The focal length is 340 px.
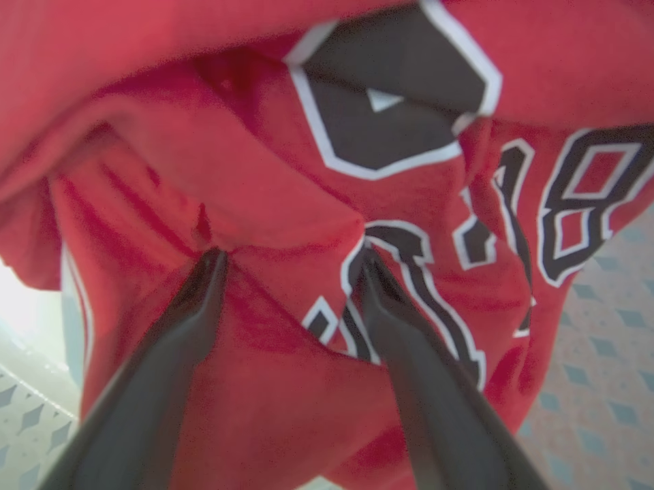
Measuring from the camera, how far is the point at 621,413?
9.4 cm

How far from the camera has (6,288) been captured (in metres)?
0.117

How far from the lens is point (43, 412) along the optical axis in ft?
0.378

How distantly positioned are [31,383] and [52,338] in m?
0.017

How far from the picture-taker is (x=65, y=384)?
4.92 inches

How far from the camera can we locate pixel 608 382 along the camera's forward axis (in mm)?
100

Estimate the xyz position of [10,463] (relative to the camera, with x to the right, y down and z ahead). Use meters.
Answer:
(-0.105, 0.074, 0.100)

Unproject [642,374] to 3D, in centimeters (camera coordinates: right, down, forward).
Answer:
(8.6, 3.5, 9.3)

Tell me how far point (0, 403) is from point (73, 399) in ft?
0.079

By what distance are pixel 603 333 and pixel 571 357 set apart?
0.039ft

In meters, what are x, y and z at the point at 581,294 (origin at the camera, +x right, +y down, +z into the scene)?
(0.084, 0.016, 0.115)

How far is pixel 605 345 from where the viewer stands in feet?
0.338

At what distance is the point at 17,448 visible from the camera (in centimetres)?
10.3

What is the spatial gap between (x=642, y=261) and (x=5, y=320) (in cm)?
22.1

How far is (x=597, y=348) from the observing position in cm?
10.4

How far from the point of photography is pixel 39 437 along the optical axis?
4.34 inches
